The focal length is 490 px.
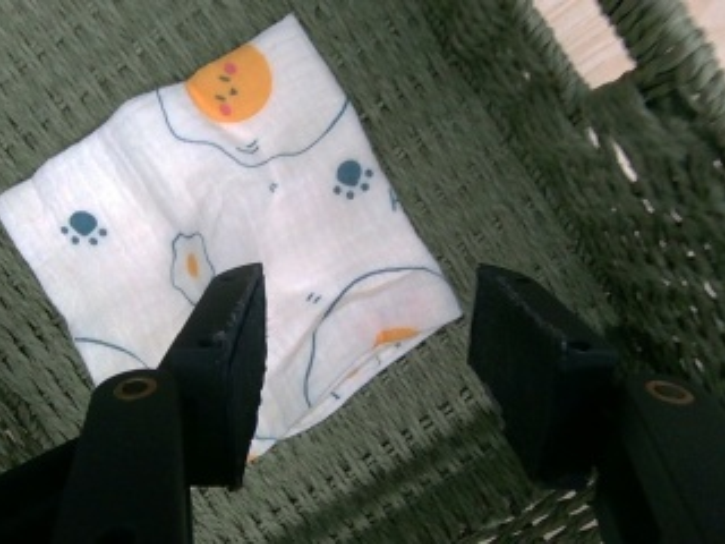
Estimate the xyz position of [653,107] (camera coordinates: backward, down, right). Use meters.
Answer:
(-0.122, -0.039, 0.069)

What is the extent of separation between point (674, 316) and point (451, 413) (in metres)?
0.096

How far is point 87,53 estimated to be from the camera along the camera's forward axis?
0.203 metres

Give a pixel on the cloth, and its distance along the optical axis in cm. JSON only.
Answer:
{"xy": [220, 214], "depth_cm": 19.1}

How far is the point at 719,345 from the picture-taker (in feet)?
0.533

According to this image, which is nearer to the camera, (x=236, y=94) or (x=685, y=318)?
(x=685, y=318)

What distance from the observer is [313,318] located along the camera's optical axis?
0.200 m

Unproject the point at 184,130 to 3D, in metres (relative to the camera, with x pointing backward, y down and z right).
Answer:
(-0.190, -0.056, -0.070)

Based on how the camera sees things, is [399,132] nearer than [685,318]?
No

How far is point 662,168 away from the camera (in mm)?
133

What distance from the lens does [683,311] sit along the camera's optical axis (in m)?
0.172

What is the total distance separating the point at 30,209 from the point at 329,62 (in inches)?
5.50

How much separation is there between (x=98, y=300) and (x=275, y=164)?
3.70 inches

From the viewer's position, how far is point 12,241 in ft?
0.689

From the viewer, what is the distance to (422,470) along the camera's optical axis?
9.02 inches

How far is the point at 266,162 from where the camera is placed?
0.197 m

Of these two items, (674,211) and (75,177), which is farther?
(75,177)
